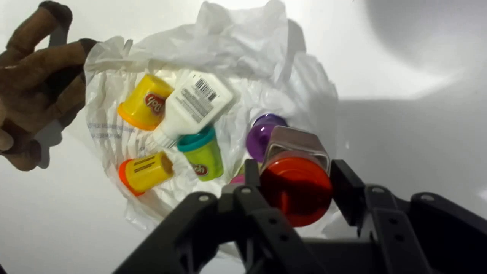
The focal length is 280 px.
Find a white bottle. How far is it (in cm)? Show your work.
Location: (202, 96)
Endpoints: (167, 98), (201, 129)
Span in pixels = √((201 - 167)² + (129 - 98)²) = 46 px
True span ≈ 5.4 cm
Depth = focal length · true span / span in pixels = 280 · 5.4 / 46 = 32.9 cm
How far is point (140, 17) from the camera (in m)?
0.34
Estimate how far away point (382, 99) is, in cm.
32.1
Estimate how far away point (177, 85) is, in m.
0.32
